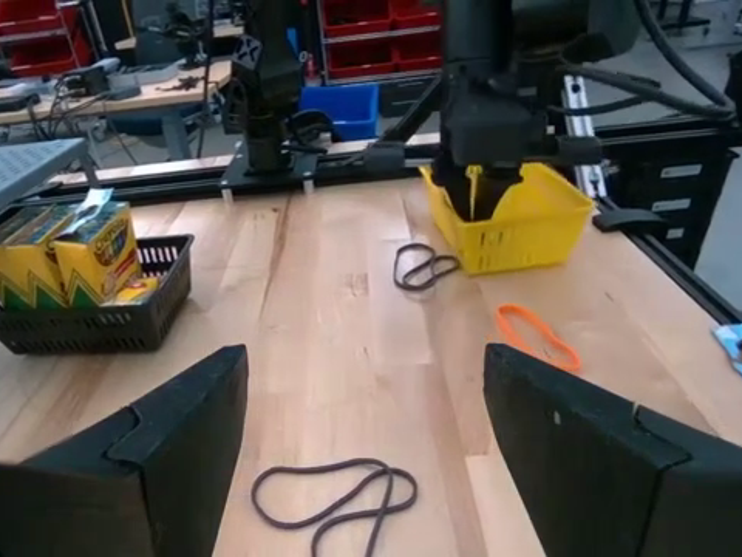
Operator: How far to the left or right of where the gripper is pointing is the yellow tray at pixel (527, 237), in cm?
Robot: 15.3 cm right
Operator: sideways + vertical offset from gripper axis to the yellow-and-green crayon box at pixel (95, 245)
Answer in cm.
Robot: 17.8 cm left / 4.2 cm down
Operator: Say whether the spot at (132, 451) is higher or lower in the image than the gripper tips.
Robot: lower
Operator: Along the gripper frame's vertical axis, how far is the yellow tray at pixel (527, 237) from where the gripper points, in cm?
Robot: 4.7 cm down
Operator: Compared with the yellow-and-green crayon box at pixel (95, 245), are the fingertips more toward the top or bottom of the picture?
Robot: bottom
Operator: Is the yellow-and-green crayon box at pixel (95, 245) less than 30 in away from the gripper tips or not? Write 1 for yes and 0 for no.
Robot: 1
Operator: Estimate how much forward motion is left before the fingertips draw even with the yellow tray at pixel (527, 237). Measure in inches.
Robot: 11.6 in
